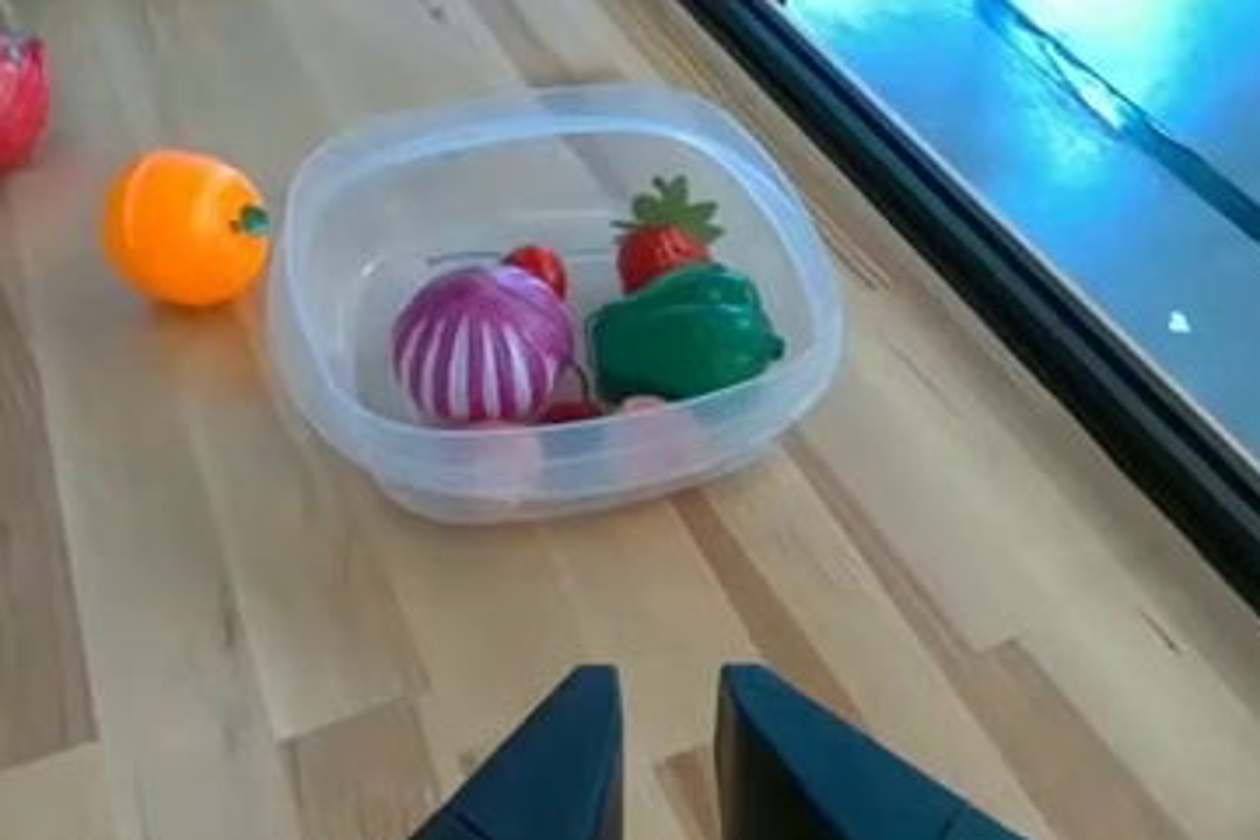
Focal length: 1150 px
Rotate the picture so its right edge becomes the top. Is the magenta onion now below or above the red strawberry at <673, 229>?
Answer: Below
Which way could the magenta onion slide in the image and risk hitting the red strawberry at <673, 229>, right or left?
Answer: Right
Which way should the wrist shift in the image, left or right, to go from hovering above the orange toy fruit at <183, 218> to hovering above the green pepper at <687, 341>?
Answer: Right
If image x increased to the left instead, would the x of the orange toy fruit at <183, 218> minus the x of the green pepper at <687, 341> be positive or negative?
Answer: Positive
